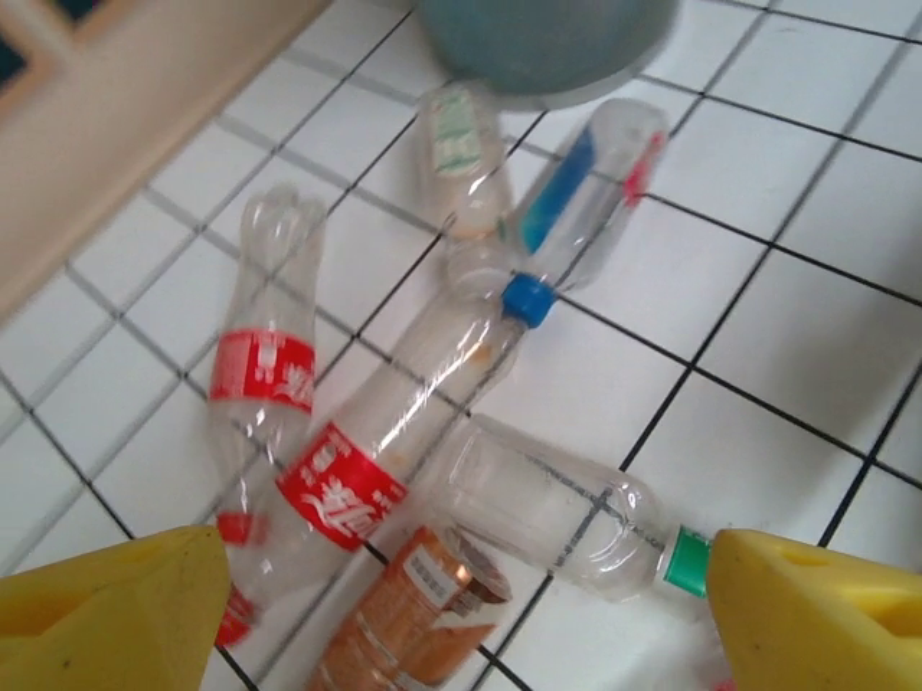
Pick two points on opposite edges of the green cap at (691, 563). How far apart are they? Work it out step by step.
True span ≈ 2.6 cm
Edge pixels: (683, 589), (700, 535)
Apparent span = √((700 − 683)² + (589 − 535)²) = 57 px
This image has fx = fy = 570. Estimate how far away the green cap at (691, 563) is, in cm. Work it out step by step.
Depth = focal length × true span / apparent span = 570 × 2.6 / 57 = 26.0 cm
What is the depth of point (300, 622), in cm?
33.0
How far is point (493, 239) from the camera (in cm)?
36.8
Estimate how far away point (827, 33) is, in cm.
42.1
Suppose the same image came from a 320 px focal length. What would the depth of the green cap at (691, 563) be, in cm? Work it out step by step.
Depth = focal length × true span / apparent span = 320 × 2.6 / 57 = 14.6 cm
